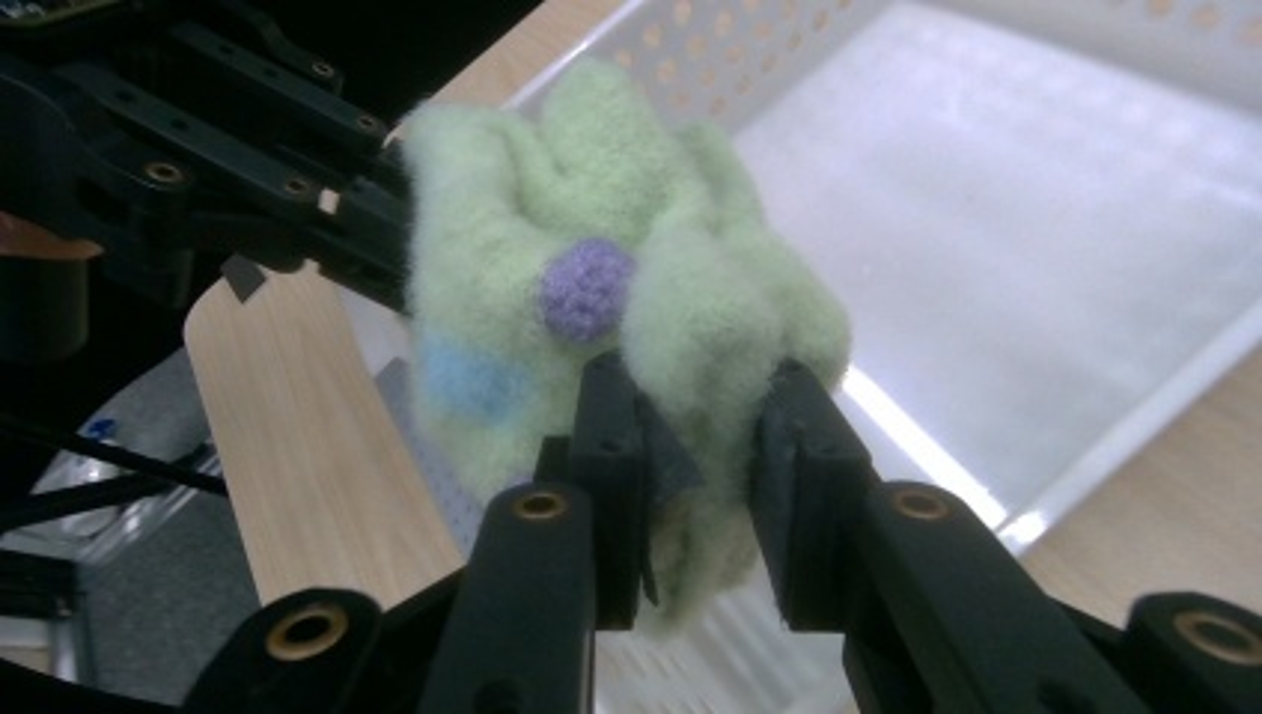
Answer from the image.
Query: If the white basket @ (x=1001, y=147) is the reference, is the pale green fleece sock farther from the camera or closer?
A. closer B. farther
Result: A
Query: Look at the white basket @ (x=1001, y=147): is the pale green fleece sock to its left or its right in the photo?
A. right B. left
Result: B
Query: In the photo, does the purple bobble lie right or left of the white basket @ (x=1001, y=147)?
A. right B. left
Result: B
